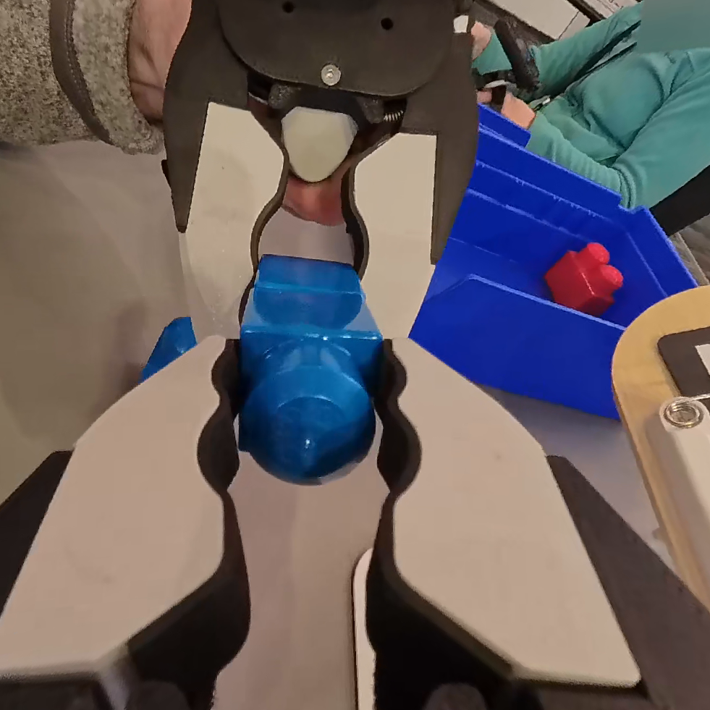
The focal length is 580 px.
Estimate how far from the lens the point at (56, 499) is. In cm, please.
7.9 centimeters

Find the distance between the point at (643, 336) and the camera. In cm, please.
26.4 centimeters

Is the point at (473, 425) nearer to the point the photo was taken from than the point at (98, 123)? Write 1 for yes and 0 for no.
1

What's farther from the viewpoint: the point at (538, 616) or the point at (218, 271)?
The point at (218, 271)

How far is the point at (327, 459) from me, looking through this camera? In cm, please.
11.4 centimeters

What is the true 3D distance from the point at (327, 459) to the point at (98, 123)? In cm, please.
24.5 centimeters

